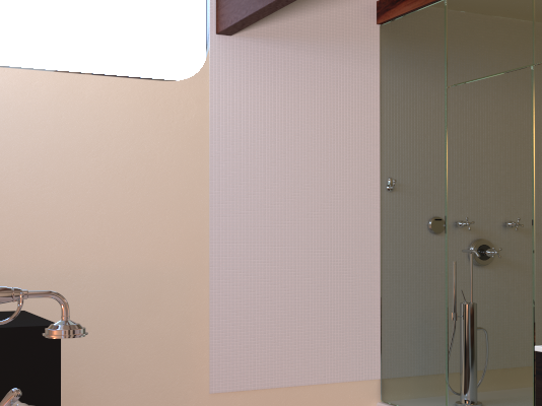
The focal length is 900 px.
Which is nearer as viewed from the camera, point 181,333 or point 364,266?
point 181,333

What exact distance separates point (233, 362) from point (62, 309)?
347 cm

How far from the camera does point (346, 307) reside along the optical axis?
5.18 metres

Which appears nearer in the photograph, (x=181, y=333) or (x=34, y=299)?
(x=34, y=299)

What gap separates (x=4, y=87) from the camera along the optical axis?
14.7 ft

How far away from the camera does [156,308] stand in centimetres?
472

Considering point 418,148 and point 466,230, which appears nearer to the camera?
point 466,230

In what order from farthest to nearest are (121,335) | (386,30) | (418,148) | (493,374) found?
(386,30), (418,148), (121,335), (493,374)

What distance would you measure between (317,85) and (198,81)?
0.71 meters

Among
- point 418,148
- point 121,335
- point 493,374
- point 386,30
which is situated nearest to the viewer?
point 493,374

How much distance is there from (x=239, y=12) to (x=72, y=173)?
1168 millimetres

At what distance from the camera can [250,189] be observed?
496 centimetres

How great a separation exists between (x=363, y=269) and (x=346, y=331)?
37 centimetres

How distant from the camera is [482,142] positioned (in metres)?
4.42

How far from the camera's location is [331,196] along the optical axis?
5.16 metres

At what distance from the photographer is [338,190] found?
5.18 metres

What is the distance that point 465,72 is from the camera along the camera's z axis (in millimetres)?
4573

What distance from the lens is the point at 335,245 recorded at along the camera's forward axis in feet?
16.9

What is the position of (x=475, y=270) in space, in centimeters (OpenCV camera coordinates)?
(102, 34, 444)

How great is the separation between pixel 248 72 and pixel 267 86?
0.13 m

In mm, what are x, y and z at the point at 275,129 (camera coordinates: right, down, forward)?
(28, -409, 5042)

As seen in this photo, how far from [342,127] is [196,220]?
105 cm

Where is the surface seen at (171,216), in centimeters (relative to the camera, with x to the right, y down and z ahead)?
(-52, 7, 477)
